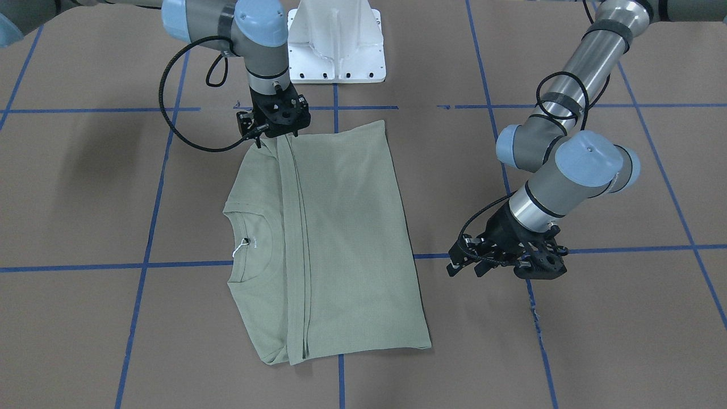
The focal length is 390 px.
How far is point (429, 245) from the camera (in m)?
0.855
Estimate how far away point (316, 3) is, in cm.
91.0
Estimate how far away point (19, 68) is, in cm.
100.8
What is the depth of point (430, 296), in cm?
80.8
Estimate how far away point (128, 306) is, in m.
0.779
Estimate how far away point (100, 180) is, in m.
0.883
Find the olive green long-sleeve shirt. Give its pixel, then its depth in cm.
(322, 258), 82.5 cm
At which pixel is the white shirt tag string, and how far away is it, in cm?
(242, 243), 83.5 cm
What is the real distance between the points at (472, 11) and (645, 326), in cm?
94.6
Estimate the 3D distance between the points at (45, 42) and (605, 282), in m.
1.506
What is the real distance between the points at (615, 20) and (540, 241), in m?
0.440
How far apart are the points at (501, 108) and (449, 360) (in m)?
0.643
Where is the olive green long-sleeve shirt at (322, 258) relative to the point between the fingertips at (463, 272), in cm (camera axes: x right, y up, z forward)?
-27.5, 1.6, 8.1
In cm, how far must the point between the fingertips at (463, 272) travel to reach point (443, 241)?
12.8
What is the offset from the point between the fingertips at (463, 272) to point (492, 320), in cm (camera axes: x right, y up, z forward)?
7.2, -10.6, 5.2
